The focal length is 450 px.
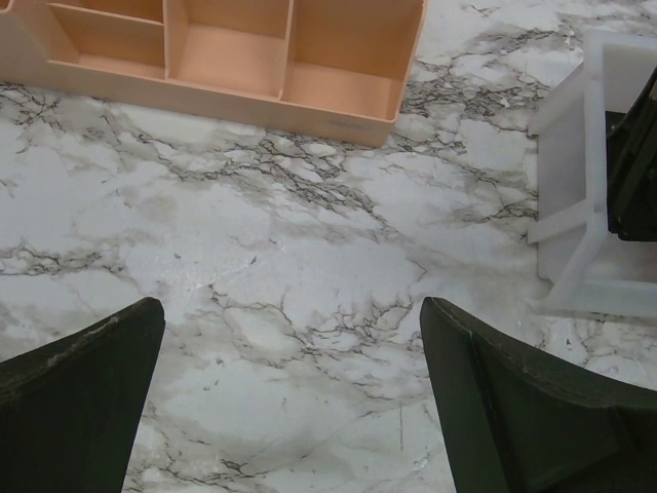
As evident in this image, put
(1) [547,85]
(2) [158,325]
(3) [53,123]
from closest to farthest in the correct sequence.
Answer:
1. (2) [158,325]
2. (3) [53,123]
3. (1) [547,85]

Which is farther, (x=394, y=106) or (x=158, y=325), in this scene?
(x=394, y=106)

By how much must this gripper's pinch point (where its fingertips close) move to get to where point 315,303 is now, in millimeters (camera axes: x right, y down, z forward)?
(2, 21, 174)

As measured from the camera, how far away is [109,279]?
0.31 meters

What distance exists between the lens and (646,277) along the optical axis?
0.35m

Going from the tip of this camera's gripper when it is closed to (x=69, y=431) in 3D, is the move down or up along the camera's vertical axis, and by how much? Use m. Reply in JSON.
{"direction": "down", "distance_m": 0.017}

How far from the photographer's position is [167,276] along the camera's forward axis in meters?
0.32

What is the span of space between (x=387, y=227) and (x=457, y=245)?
0.181 feet

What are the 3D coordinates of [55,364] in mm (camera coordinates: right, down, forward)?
(-54, 23, 86)

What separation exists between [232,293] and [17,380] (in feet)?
0.80

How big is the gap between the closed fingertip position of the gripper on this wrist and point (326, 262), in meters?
0.18

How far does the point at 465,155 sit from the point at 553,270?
0.11 m

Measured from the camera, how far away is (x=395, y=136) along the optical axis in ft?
1.16

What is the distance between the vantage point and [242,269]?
1.058 ft

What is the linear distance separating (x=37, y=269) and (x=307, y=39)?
0.26 metres

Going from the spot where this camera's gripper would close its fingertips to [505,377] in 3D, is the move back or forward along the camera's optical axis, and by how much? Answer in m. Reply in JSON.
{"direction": "back", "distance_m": 0.061}

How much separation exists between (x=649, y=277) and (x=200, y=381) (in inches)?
13.64

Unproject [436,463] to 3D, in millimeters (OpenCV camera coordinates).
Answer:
(75, 151, 307)

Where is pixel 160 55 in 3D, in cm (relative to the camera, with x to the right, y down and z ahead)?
(-12.6, -14.3, 32.9)

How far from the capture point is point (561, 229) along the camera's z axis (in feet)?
0.99

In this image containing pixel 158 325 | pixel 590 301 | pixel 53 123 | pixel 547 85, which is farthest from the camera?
pixel 547 85

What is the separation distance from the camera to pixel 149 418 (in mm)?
297

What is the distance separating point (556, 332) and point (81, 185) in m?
0.37

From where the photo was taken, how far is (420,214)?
34.3cm

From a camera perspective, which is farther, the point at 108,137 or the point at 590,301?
the point at 108,137

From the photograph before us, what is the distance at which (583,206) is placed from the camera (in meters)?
0.28
